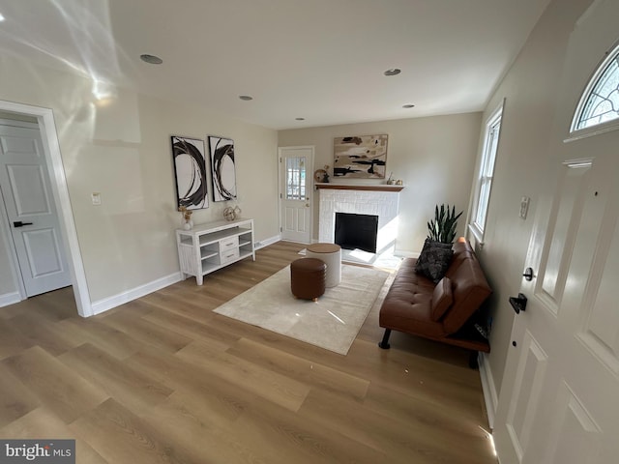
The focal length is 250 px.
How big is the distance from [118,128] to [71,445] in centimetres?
289

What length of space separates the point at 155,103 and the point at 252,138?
6.08 ft

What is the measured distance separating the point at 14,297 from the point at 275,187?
4185mm

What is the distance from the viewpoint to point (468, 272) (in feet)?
6.62

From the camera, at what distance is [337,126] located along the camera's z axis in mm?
4801

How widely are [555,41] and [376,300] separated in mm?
2642

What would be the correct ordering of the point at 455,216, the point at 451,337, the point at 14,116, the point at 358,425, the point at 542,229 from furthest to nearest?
1. the point at 455,216
2. the point at 14,116
3. the point at 451,337
4. the point at 358,425
5. the point at 542,229

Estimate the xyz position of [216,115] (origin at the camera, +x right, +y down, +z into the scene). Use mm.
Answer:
(-1477, -1844, 3912)

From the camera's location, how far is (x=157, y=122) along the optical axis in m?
3.18

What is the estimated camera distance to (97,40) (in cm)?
185

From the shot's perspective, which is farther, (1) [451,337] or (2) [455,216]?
(2) [455,216]

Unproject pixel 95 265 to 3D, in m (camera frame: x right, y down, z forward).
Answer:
(-2.38, 0.37, 2.74)

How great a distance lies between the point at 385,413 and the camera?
1.63m

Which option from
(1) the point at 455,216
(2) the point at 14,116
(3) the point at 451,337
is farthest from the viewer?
(1) the point at 455,216

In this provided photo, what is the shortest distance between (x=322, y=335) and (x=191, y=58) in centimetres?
277

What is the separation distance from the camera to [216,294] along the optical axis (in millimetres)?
3232

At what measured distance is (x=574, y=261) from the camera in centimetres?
83

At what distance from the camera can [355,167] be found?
4.77m

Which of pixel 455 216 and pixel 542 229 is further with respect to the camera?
pixel 455 216

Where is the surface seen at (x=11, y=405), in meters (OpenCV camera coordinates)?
(-1.98, 1.15, 1.64)

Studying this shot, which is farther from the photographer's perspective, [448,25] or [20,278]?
[20,278]

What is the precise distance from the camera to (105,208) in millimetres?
2781

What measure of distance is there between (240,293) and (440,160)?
3817 millimetres
